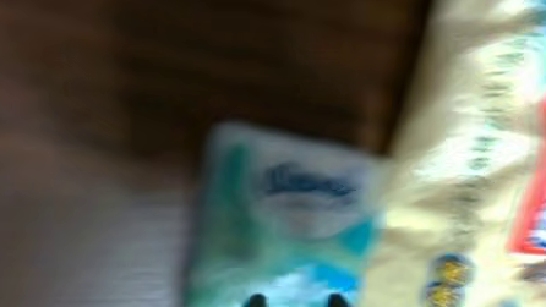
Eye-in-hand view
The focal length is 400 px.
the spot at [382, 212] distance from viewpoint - 12.8 cm.
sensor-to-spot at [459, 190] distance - 11.8 cm.
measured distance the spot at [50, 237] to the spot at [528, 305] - 15.7 cm.
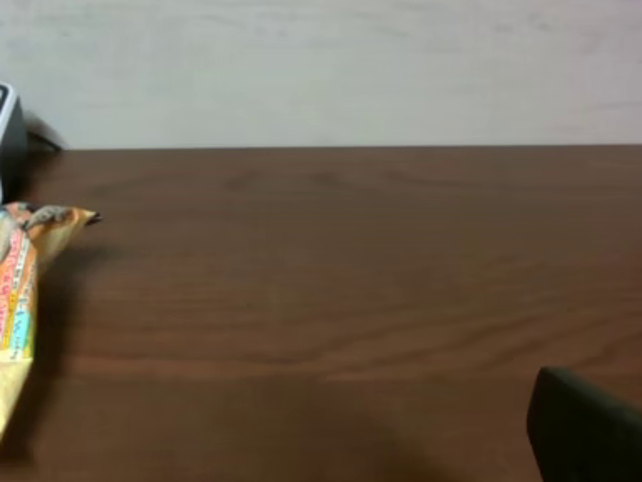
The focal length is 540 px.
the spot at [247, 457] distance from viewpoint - 27.2 cm.
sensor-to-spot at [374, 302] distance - 38.8 cm.
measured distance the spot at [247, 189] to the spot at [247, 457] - 29.4 cm.
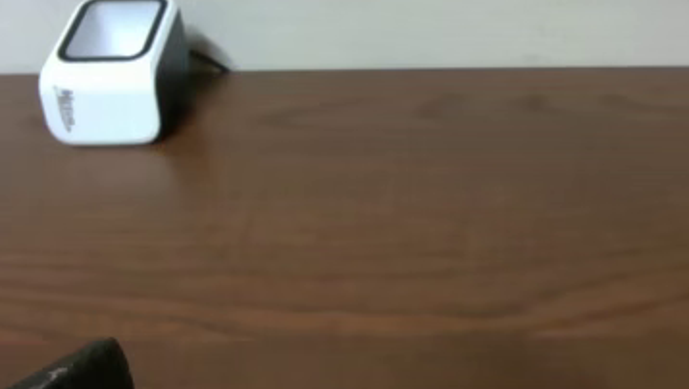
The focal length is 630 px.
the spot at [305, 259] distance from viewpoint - 38.0 cm.
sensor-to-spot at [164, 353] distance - 33.0 cm.
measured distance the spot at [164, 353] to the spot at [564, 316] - 20.4 cm.
